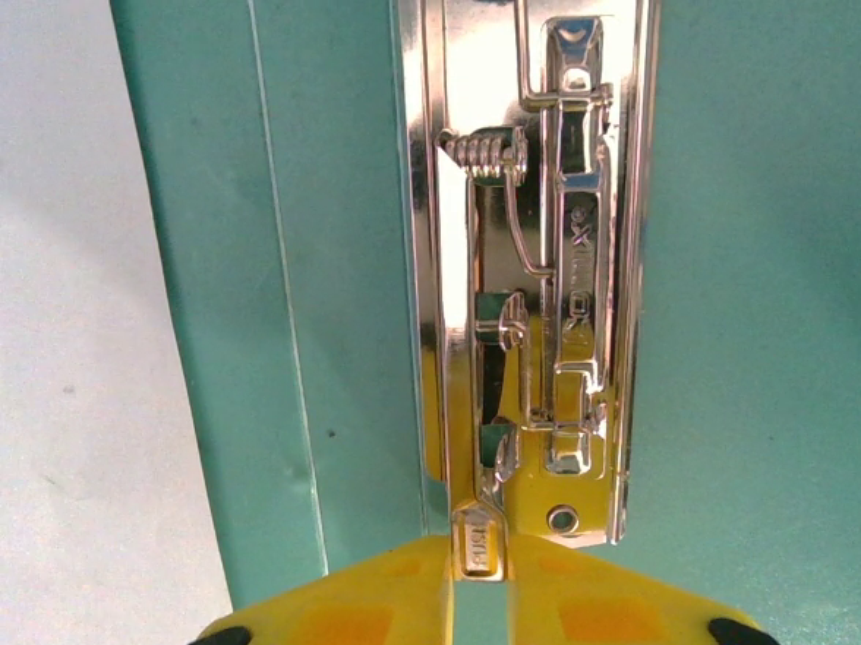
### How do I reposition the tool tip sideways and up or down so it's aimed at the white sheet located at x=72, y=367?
7.0 cm to the left and 2.7 cm up

